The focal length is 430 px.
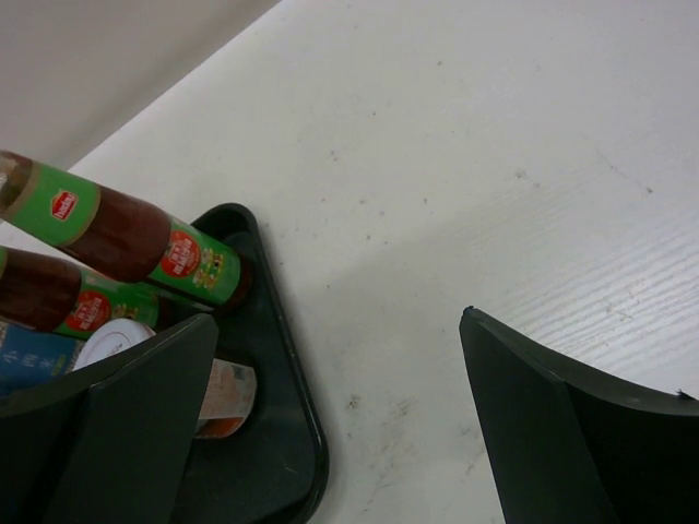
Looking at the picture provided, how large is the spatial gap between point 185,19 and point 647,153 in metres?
0.484

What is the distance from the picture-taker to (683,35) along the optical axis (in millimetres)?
244

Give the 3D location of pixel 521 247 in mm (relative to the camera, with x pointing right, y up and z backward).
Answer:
(97, 11, -244)

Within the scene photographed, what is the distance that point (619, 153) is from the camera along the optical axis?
0.777 ft

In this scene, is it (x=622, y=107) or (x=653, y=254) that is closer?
(x=653, y=254)

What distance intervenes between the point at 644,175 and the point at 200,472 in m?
0.329

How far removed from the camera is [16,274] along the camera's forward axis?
0.862 ft

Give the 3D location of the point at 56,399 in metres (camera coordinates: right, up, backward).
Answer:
(-0.053, -0.024, -0.077)

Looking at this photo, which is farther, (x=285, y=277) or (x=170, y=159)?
(x=170, y=159)

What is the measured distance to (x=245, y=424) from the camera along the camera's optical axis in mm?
289

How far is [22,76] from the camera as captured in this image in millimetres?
486

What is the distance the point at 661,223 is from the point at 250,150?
31.7 cm

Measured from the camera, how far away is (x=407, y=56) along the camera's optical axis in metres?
0.342

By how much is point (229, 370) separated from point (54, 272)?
0.135 m

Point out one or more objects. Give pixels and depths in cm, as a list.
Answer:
- green bottles (120,235): 24.0 cm

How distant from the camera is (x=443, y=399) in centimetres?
23.5

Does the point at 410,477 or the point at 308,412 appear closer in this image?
the point at 410,477

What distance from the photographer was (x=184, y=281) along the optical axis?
10.99 inches
